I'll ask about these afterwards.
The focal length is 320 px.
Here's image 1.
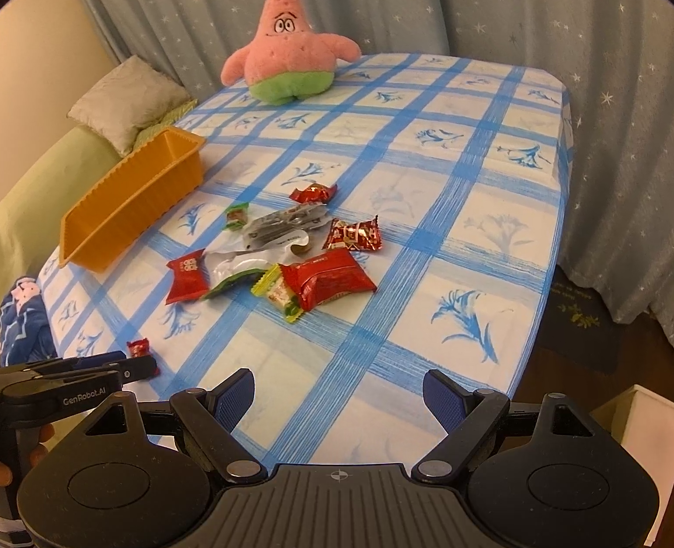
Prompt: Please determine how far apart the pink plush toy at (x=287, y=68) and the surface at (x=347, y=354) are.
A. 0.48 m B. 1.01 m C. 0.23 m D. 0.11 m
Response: A

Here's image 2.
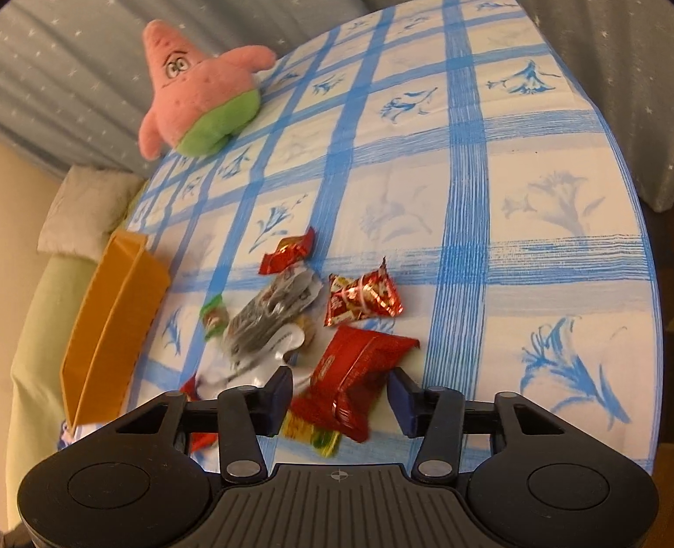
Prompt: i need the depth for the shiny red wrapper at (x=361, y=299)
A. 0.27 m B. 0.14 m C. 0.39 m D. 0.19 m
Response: D

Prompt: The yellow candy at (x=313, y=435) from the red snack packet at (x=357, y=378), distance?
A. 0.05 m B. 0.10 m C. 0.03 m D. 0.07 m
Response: A

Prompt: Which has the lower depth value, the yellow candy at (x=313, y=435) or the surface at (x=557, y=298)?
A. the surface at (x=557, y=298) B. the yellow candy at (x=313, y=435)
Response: A

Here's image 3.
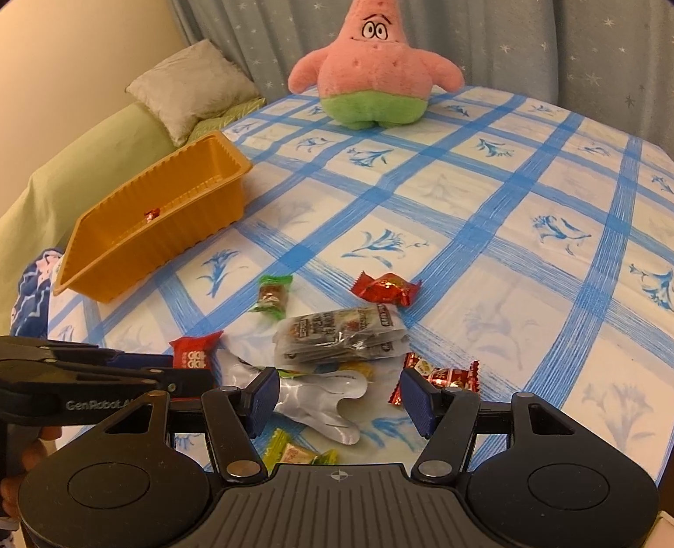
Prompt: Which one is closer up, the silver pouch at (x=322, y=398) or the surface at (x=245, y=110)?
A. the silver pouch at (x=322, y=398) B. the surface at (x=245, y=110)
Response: A

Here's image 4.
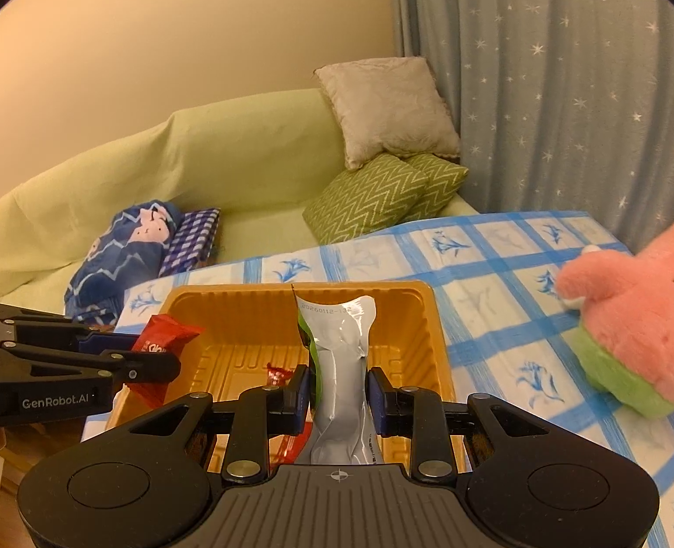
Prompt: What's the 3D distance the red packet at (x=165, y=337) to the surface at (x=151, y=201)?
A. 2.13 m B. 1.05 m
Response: B

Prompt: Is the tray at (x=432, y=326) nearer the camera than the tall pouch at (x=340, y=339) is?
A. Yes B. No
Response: B

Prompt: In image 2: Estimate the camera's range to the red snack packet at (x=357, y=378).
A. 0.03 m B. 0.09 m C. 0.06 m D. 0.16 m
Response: D

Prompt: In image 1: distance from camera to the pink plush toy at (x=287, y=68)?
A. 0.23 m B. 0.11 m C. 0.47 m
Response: C

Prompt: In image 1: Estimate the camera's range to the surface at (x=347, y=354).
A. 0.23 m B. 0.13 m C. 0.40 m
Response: A

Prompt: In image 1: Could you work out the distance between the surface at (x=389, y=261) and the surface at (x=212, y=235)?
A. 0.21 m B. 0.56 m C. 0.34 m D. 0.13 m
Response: A

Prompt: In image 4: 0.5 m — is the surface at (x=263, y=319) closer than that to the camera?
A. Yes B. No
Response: A

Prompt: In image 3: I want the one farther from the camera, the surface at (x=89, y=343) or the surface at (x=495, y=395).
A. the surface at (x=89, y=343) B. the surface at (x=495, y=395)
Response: A

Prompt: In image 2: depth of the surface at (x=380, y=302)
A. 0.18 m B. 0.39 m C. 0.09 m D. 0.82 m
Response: A

